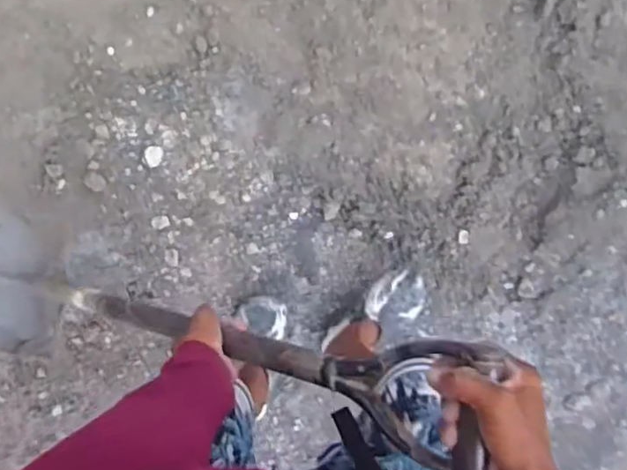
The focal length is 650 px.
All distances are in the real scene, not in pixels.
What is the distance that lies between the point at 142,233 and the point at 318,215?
382 millimetres

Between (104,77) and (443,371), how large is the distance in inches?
42.57

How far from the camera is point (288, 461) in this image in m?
1.459

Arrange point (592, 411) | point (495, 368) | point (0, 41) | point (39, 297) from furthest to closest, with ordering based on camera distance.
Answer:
point (592, 411) > point (0, 41) > point (39, 297) > point (495, 368)

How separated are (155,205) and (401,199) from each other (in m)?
0.534

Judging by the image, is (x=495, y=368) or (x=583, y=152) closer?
(x=495, y=368)

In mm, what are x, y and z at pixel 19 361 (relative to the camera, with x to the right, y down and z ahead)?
(-635, 273, 1404)

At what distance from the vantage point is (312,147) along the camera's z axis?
141.1 centimetres

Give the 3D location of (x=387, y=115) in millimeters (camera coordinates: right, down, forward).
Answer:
(162, -263, 1433)

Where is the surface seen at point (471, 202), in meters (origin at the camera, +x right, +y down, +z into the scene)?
(0.352, -0.073, 1.458)

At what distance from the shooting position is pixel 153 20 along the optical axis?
137.6 cm

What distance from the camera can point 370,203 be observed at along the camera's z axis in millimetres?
1424

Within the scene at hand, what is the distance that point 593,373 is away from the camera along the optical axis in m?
1.541

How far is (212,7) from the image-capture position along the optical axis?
1373 mm

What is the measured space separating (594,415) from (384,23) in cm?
104.5

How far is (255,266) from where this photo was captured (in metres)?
1.426

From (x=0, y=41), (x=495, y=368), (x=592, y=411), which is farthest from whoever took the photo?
(x=592, y=411)

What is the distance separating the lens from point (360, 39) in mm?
1409

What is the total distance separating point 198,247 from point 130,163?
229 millimetres

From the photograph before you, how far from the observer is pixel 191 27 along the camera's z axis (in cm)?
137.4

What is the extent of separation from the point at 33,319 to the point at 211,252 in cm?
41.0

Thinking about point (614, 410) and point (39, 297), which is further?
point (614, 410)

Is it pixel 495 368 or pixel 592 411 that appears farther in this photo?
pixel 592 411
